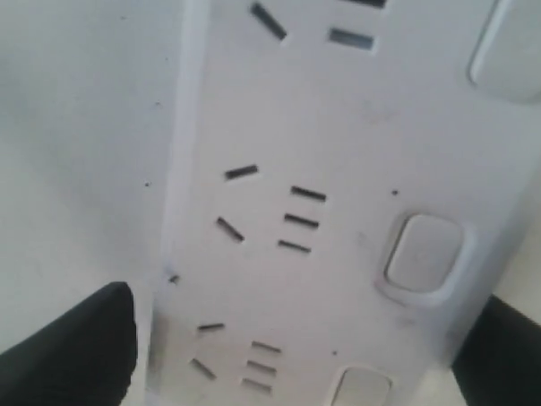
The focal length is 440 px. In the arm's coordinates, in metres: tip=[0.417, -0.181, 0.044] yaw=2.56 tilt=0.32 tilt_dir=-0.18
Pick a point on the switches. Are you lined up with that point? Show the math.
Switches: at (424, 254)
Where the gripper would land: (291, 312)
Gap right in the picture ≈ 0.030 m
Gap up in the picture ≈ 0.034 m
Picture right, in the arm's axes = (cos(yaw), sin(yaw)) = (cos(2.56), sin(2.56)) = (-0.836, 0.549)
Picture up, in the arm's axes = (-sin(yaw), cos(yaw)) = (-0.549, -0.836)
Move = gap right · picture right + gap up · picture up = 0.030 · (-0.836, 0.549) + 0.034 · (-0.549, -0.836) = (-0.044, -0.012) m
Target = tip + move = (0.417, -0.181) + (-0.044, -0.012) = (0.373, -0.193) m
Length of the move = √((-0.044)² + (-0.012)²) = 0.046 m
Lined up (within 0.02 m)? 0.046 ≥ 0.02, so no
